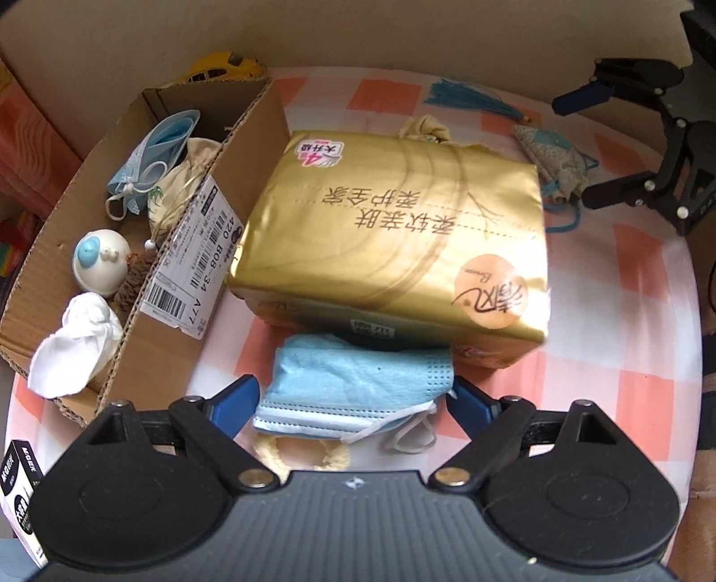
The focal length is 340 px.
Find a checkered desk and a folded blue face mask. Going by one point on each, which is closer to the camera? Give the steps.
Checkered desk: at (627, 314), depth ≈ 16.3 cm
Folded blue face mask: at (358, 385), depth ≈ 13.0 cm
Compare the depths: 13.0 < 16.3
Closer to the camera: folded blue face mask
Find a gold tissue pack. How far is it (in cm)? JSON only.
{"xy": [403, 237], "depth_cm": 12.7}
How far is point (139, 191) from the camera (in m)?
0.184
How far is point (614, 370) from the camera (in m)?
0.152
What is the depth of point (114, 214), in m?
0.203
